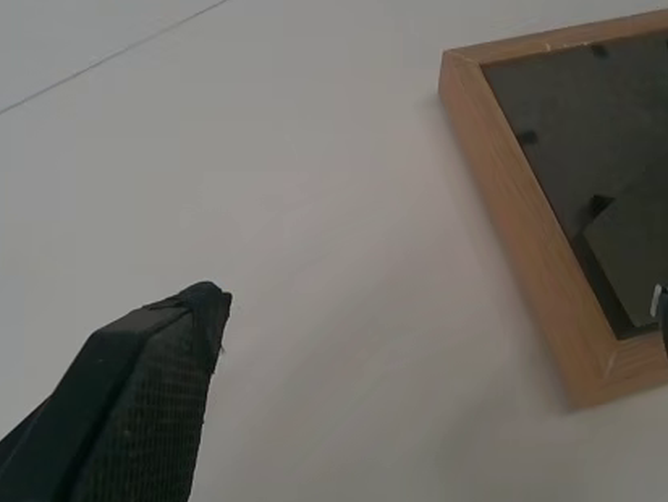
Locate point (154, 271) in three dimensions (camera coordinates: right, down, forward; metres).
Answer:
(-0.053, 0.006, 0.196)

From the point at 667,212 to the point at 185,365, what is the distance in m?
0.131

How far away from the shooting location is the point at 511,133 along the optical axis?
0.593ft

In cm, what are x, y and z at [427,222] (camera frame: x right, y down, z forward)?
(3.0, -0.9, 19.9)

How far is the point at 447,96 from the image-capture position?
21.2 cm

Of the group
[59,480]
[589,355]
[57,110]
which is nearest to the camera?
[59,480]

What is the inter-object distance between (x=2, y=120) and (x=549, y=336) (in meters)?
0.202

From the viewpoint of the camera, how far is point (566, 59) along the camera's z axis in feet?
0.640

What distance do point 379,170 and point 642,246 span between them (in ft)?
0.287

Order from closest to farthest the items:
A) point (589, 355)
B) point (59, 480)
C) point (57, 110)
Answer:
point (59, 480) → point (589, 355) → point (57, 110)

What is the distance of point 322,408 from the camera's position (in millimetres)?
167

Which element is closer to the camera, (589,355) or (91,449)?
(91,449)

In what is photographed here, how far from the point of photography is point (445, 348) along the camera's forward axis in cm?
17.6

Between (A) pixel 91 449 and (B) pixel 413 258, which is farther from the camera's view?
(B) pixel 413 258

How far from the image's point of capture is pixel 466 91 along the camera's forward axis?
192mm

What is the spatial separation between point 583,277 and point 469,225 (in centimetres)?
4.9

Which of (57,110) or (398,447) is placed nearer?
(398,447)

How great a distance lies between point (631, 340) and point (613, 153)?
5.9cm

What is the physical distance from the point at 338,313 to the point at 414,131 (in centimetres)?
7.2

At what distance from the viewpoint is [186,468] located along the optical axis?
8.7 cm

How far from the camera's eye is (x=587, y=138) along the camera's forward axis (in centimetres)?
17.8

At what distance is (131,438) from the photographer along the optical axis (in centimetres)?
7.0

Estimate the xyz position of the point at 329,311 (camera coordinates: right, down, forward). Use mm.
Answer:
(-1, 17, 184)
